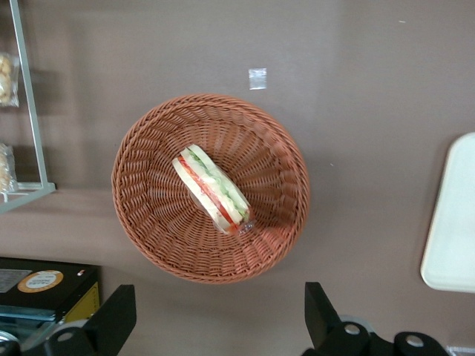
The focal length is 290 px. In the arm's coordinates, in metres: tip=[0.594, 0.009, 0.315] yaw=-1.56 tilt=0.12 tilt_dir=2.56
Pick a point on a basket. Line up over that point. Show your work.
Basket: at (145, 222)
Going straight down, the gripper lands at: (243, 165)
Error right in the picture ≈ -0.161 m
Error up in the picture ≈ -0.092 m
Picture right, in the arm's axes = (cos(yaw), sin(yaw)) = (cos(-1.56), sin(-1.56)) = (0.011, -1.000)
Picture up, in the arm's axes = (-sin(yaw), cos(yaw)) = (1.000, 0.011)
Move = error right × picture right + error up × picture up = -0.161 × (0.011, -1.000) + (-0.092) × (1.000, 0.011) = (-0.094, 0.160) m
Goal = tip + move = (0.594, 0.009) + (-0.094, 0.160) = (0.500, 0.169) m
Length of the move = √((-0.094)² + 0.160²) = 0.186 m
Lined up already (within 0.02 m)? 0.186 ≥ 0.02, so no
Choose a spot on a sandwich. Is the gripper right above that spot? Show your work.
Sandwich: at (213, 188)
Going straight down, the gripper lands at: (243, 165)
Error right in the picture ≈ -0.036 m
Error up in the picture ≈ -0.015 m
Picture right, in the arm's axes = (cos(yaw), sin(yaw)) = (cos(-1.56), sin(-1.56)) = (0.011, -1.000)
Picture up, in the arm's axes = (-sin(yaw), cos(yaw)) = (1.000, 0.011)
Move = error right × picture right + error up × picture up = -0.036 × (0.011, -1.000) + (-0.015) × (1.000, 0.011) = (-0.015, 0.036) m
Goal = tip + move = (0.594, 0.009) + (-0.015, 0.036) = (0.579, 0.045) m
Length of the move = √((-0.015)² + 0.036²) = 0.039 m
Lined up (within 0.02 m)? 0.039 ≥ 0.02, so no
